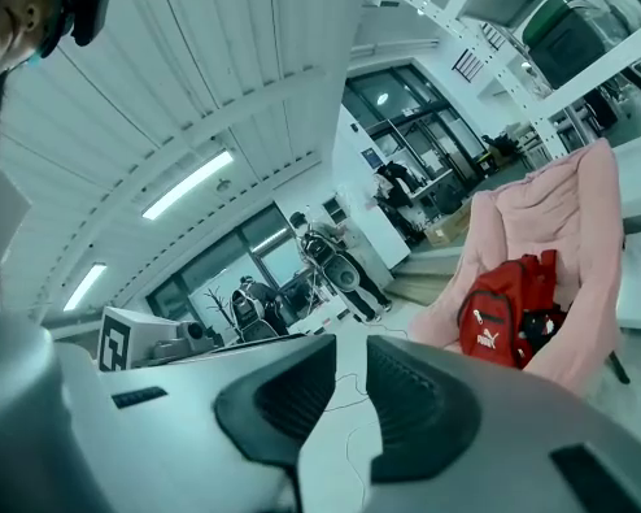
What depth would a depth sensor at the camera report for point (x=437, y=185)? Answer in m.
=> 2.37 metres
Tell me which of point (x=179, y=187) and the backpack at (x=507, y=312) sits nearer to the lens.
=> The backpack at (x=507, y=312)
